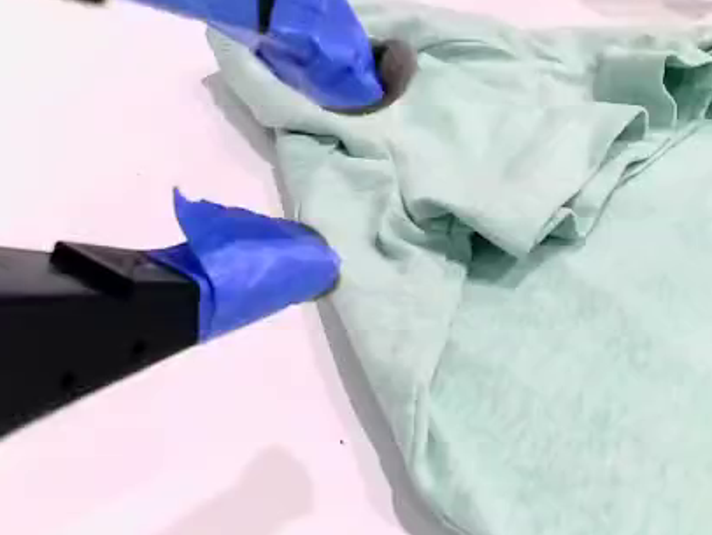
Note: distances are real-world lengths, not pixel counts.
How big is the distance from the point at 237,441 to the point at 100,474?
4.3 cm

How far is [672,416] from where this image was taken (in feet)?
0.71

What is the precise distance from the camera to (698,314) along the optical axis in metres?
0.25

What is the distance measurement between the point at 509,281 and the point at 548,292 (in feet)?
0.05

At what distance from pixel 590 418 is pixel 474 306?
59mm

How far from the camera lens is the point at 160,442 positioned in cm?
22.4

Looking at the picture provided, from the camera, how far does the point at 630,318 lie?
247mm

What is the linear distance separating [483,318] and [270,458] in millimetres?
90

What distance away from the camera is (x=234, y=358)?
24.7cm

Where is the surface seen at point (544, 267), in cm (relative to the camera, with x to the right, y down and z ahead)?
(7.3, 0.0, 26.7)

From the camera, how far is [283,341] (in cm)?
25.2

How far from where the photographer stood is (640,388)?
0.23 metres

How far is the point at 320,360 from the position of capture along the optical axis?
245mm

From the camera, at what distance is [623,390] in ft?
0.74

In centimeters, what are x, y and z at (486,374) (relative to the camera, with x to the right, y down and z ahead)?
(4.4, 3.6, 23.2)

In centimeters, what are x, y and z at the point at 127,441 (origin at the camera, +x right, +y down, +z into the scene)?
(-7.4, 5.7, 22.6)

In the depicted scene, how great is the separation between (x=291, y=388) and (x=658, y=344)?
0.13 meters

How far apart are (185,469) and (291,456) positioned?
0.110ft
